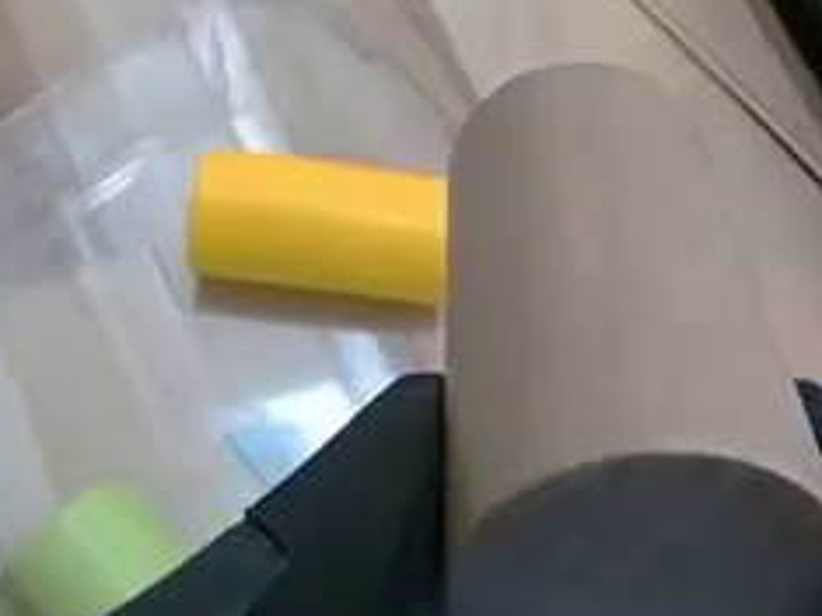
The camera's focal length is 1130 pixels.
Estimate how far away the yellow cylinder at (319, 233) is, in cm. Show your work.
Physical size ≈ 3.1 cm
Edge pixels: (311, 295), (329, 160)
Size in the image = √((329 − 311)² + (295 − 160)²) = 136 px
Depth = focal length × physical size ÷ size in the image = 1130 × 3.1 ÷ 136 = 25.8 cm
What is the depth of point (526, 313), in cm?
9.4
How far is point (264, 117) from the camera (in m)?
0.292
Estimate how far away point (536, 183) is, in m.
0.109
